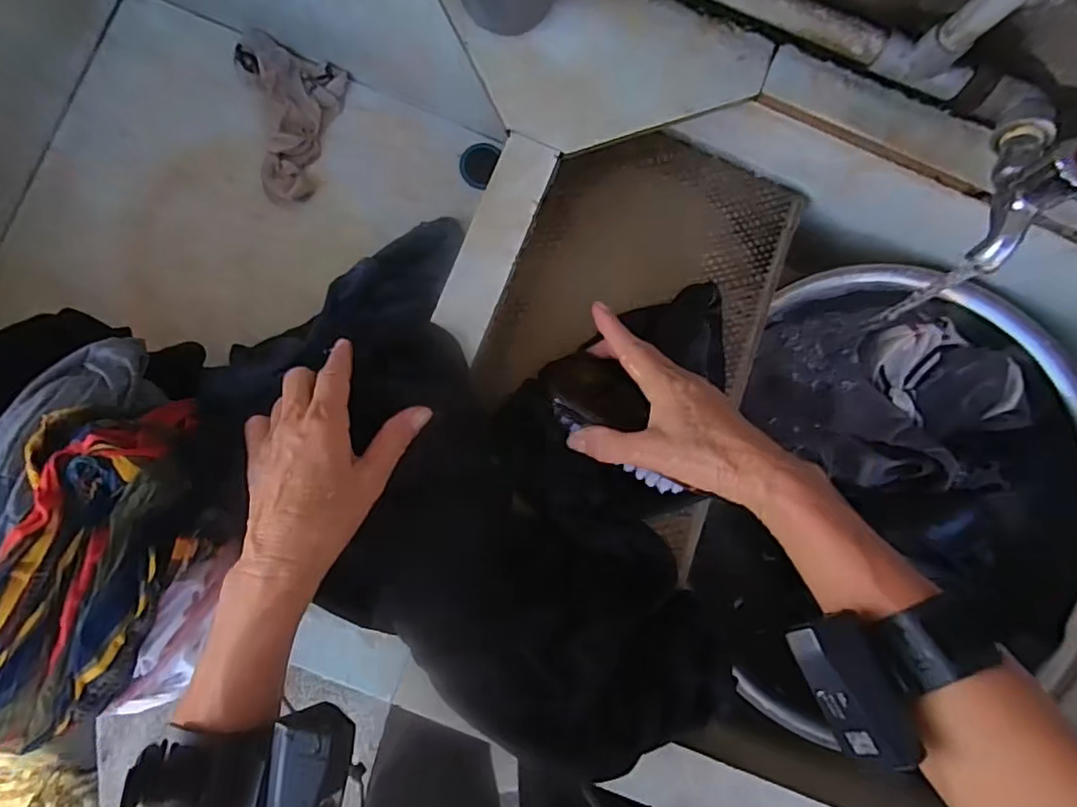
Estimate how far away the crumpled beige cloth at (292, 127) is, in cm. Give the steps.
Endpoints: (275, 39), (275, 203)
Actual span: about 16.8 cm
Apparent span = 203 - 39 = 164 px
Focal length: about 610 px
Distance from the camera = focal length * actual span / apparent span = 610 * 16.8 / 164 = 62.5 cm
